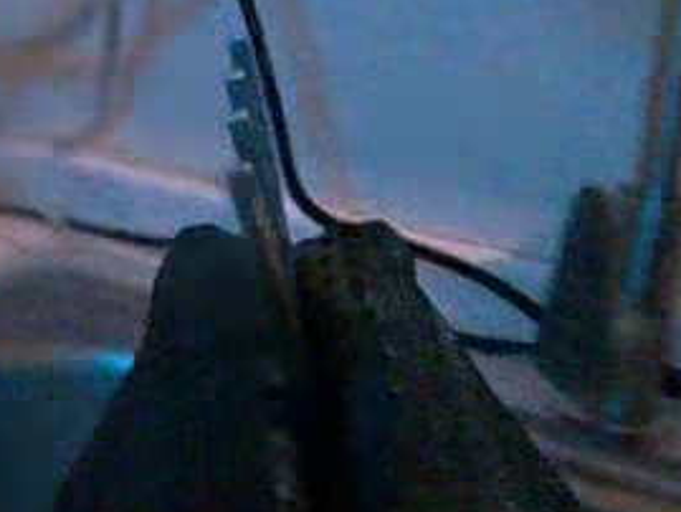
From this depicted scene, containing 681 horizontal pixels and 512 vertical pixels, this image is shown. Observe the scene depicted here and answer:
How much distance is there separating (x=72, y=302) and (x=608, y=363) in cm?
23.2

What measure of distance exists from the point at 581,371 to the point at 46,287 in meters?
0.241

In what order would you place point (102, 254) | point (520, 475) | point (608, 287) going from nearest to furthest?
point (520, 475), point (608, 287), point (102, 254)

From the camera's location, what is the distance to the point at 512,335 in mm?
424

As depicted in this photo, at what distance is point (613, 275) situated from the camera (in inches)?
13.85

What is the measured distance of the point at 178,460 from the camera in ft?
0.213

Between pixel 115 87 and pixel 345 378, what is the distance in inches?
18.29

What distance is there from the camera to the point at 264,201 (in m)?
0.088

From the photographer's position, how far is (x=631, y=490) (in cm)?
35.7

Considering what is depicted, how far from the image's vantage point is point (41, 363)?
41.0cm

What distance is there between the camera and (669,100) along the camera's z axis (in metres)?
0.346

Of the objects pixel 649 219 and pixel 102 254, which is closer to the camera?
pixel 649 219

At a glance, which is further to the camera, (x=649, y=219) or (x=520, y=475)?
(x=649, y=219)

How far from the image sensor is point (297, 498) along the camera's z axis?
65 mm

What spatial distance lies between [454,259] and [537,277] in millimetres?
34

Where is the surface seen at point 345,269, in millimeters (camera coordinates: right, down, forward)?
(0, 1, 87)

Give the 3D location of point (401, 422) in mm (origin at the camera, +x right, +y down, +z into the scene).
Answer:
(4, 11, 70)

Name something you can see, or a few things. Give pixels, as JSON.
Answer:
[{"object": "metal fork", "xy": [246, 160]}]
